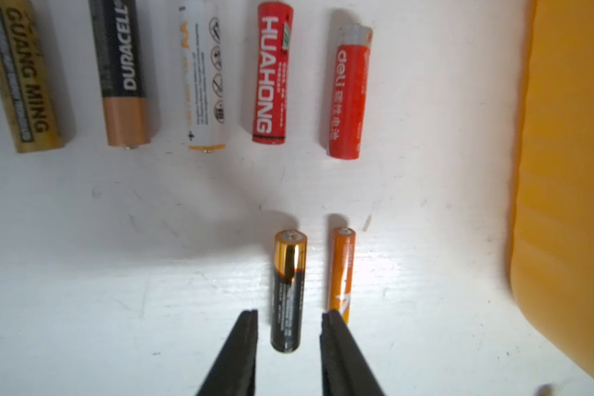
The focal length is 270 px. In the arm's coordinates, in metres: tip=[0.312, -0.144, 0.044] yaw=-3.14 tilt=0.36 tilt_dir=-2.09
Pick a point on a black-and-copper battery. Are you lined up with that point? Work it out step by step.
Black-and-copper battery: at (288, 290)
Where the gripper would land: (284, 291)
Error right in the picture ≈ 0.001 m
Error up in the picture ≈ 0.000 m
Picture right, in the arm's axes = (cos(yaw), sin(yaw)) = (cos(-3.14), sin(-3.14)) = (-1.000, -0.002)
Picture up, in the arm's axes = (-sin(yaw), cos(yaw)) = (0.002, -1.000)
Move = error right * picture right + error up * picture up = 0.001 * (-1.000, -0.002) + 0.000 * (0.002, -1.000) = (-0.001, 0.000) m
New position = tip + move = (0.312, -0.144) + (-0.001, 0.000) = (0.311, -0.144) m
Length of the move = sqrt((-0.001)^2 + 0.000^2) = 0.001 m
Lined up (within 0.02 m)? 0.001 < 0.02, so yes
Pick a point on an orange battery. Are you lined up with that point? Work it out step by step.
Orange battery: at (342, 270)
Where the gripper would land: (284, 291)
Error right in the picture ≈ 0.026 m
Error up in the picture ≈ 0.005 m
Picture right, in the arm's axes = (cos(yaw), sin(yaw)) = (cos(-3.14), sin(-3.14)) = (-1.000, -0.002)
Picture up, in the arm's axes = (-sin(yaw), cos(yaw)) = (0.002, -1.000)
Move = error right * picture right + error up * picture up = 0.026 * (-1.000, -0.002) + 0.005 * (0.002, -1.000) = (-0.026, -0.005) m
New position = tip + move = (0.312, -0.144) + (-0.026, -0.005) = (0.286, -0.149) m
Length of the move = sqrt((-0.026)^2 + (-0.005)^2) = 0.026 m
Lined up (within 0.02 m)? 0.026 >= 0.02, so no
